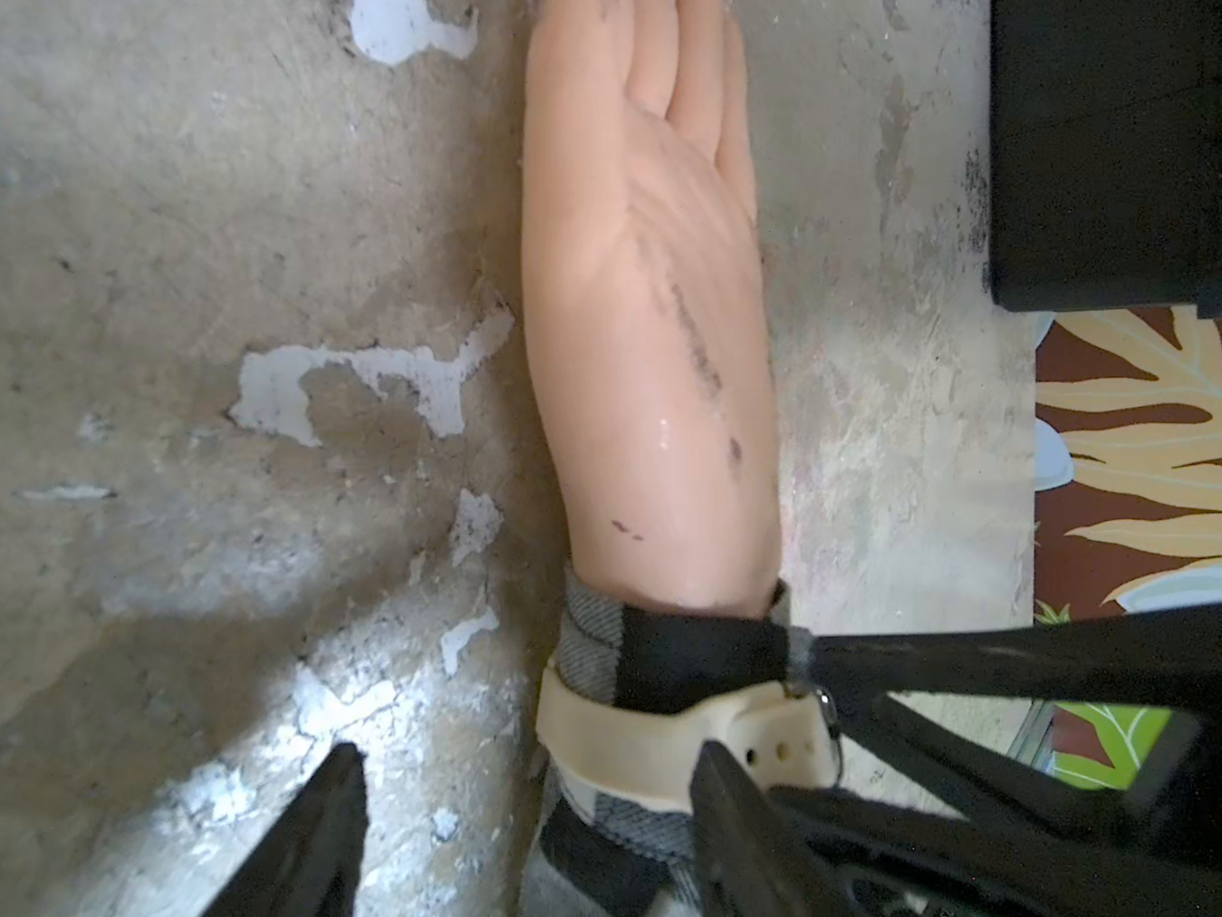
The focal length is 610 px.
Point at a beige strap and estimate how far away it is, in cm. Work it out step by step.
Position in the image: (630, 754)
Opposite edges: (537, 728), (837, 760)
Apparent span = sqrt((837 - 537)^2 + (760 - 728)^2) = 302 px
Physical span: about 5.7 cm
Distance = focal length * physical span / apparent span = 610 * 5.7 / 302 = 11.5 cm
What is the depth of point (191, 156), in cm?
9.7
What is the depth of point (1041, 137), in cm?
36.1
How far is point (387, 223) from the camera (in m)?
0.12
